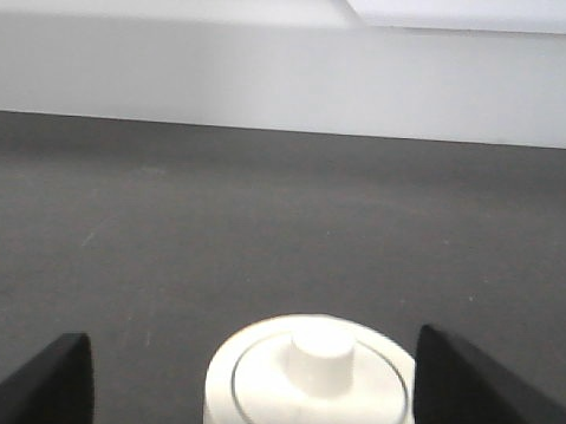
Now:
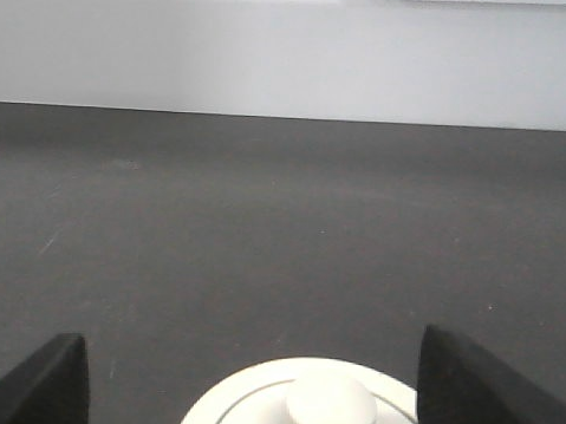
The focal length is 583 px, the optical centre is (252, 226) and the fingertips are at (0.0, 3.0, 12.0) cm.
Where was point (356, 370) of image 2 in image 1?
[346, 327]
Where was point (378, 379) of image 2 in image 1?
[363, 331]
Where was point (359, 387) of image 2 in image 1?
[347, 330]
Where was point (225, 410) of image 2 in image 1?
[247, 347]
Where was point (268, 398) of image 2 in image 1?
[279, 341]
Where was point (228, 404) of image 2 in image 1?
[250, 343]
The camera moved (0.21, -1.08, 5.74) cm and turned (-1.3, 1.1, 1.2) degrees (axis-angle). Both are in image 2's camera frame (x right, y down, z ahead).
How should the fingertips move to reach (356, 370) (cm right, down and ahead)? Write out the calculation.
Match in image 1: (346, 327)
Lens distortion: small
Corrected for the turn = (346, 327) rotated by (1.3, -1.1, -1.2) degrees = (336, 311)
Disparity in y = 311 - 370 = -59 px
Pixels from centre = 311 - 226 = 85 px
Depth = (focal length * move down - pixels from centre * move ahead) / disparity = (583 * (-1.08) - 85 * 5.74) / (-59) = (-629.64 - 487.9) / (-59) = -1117.54 / (-59) = 18.9 cm
Right of the camera = (x - centre x) * depth / focal length = (356 - 252) * 18.9 / 583 = 3.4 cm
Down from the camera = (y - centre y) * depth / focal length = (370 - 226) * 18.9 / 583 = 4.7 cm
Offset = (right, down, depth) - fingertips = (3.4, 4.7, 18.9) - (0.0, 3.0, 12.0) = (3.4, 1.7, 6.9) cm
Is that point where the fingertips would close? no
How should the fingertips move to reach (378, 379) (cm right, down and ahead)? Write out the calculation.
Match in image 1: (363, 331)
Lens distortion: small
Corrected for the turn = (363, 331) rotated by (1.3, -1.1, -1.2) degrees = (353, 315)
Disparity in y = 315 - 379 = -64 px
Pixels from centre = 315 - 226 = 89 px
Depth = (focal length * move down - pixels from centre * move ahead) / disparity = (583 * (-1.08) - 89 * 5.74) / (-64) = (-629.64 - 510.86) / (-64) = -1140.5 / (-64) = 17.8 cm
Right of the camera = (x - centre x) * depth / focal length = (378 - 252) * 17.8 / 583 = 3.8 cm
Down from the camera = (y - centre y) * depth / focal length = (379 - 226) * 17.8 / 583 = 4.7 cm
Offset = (right, down, depth) - fingertips = (3.8, 4.7, 17.8) - (0.0, 3.0, 12.0) = (3.8, 1.7, 5.8) cm
Is that point where the fingertips would close? no
